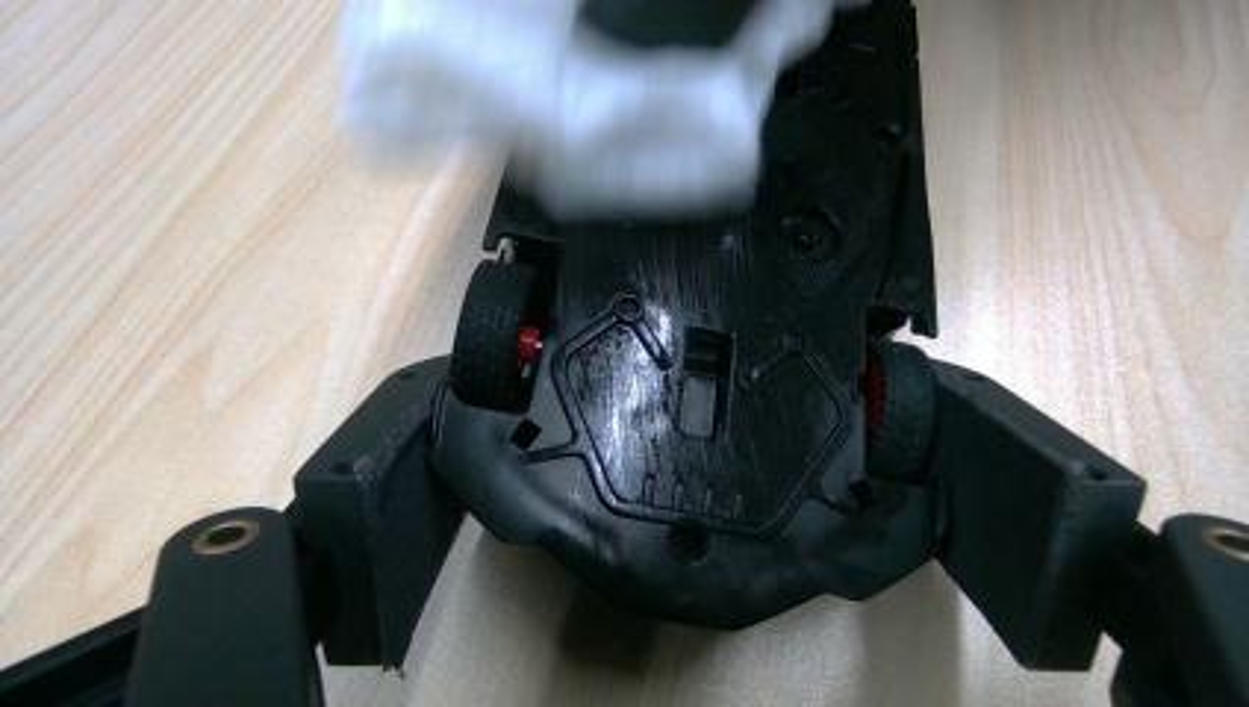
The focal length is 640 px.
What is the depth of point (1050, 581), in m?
0.061
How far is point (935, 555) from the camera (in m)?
0.079
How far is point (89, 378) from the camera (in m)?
0.134
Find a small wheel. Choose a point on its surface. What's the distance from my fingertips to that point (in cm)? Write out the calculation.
Where the fingertips would meet: pixel (679, 396), depth ≈ 11.4 cm
Small wheel: pixel (484, 372), depth ≈ 7.8 cm
Forward = object depth - fingertip depth = 7.8 - 11.4 = -3.6 cm
Right of the fingertips ≈ -2.7 cm
Down from the fingertips ≈ -0.5 cm
Total distance = sqrt(forward^2 + right^2 + down^2) = sqrt((-3.6)^2 + (-2.7)^2 + (-0.5)^2) = 4.5 cm
